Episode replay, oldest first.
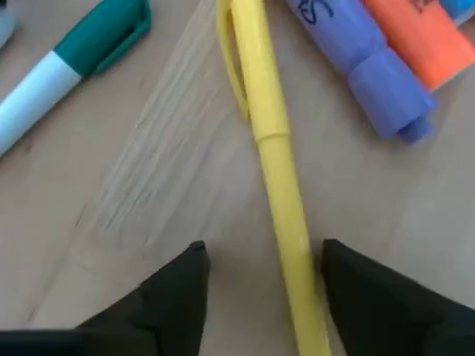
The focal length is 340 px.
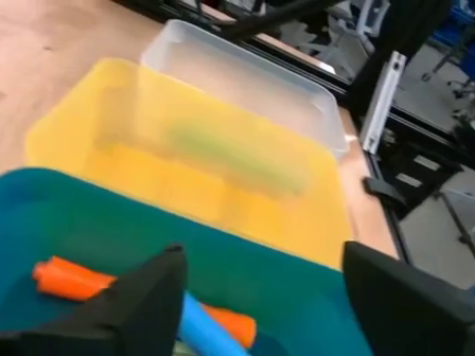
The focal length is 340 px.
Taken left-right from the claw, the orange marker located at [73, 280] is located 90 mm to the left.
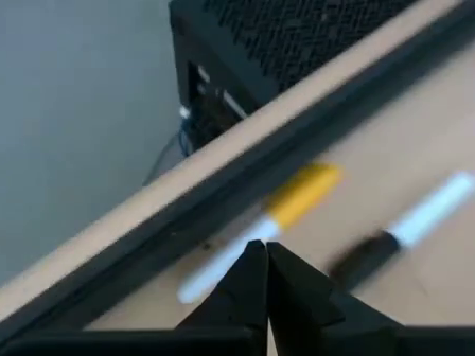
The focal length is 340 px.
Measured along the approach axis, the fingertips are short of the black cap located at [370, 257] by 40 mm.
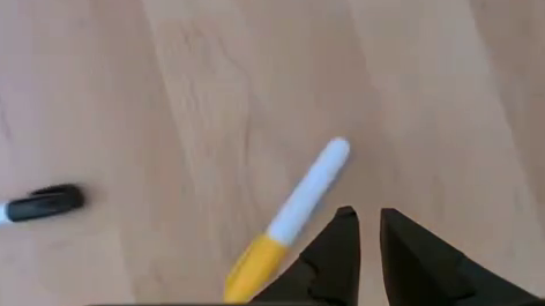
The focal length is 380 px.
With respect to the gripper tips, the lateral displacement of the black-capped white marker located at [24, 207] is 166 mm to the left.
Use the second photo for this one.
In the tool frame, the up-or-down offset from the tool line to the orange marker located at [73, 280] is 46 mm down.
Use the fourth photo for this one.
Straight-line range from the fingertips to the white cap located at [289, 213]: 64 mm.
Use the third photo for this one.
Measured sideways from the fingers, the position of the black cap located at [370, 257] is 54 mm to the right.
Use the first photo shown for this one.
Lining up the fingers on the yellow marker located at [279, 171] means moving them 4 mm to the right and 28 mm up.
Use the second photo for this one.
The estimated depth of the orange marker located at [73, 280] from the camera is 174 mm.
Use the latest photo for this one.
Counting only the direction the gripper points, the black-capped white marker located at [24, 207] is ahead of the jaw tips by 71 mm.
